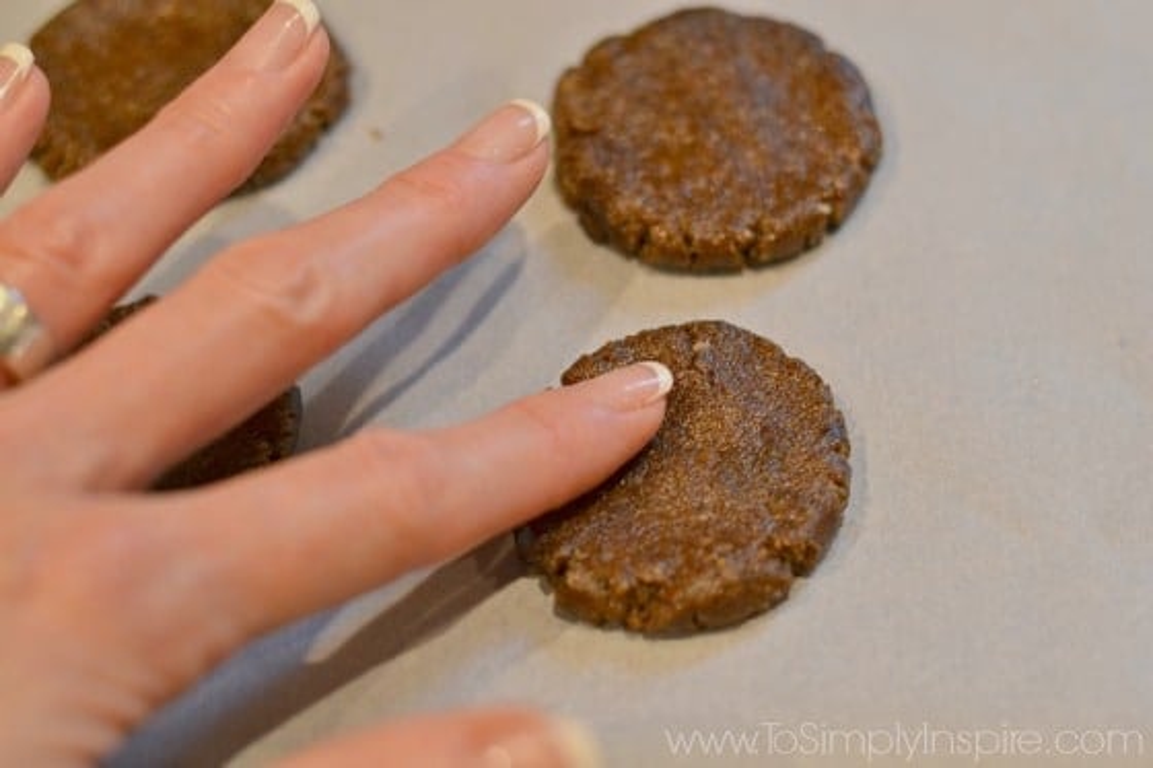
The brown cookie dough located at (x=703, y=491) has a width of 5.0 cm.
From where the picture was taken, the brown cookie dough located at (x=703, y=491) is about 30.6 cm away.
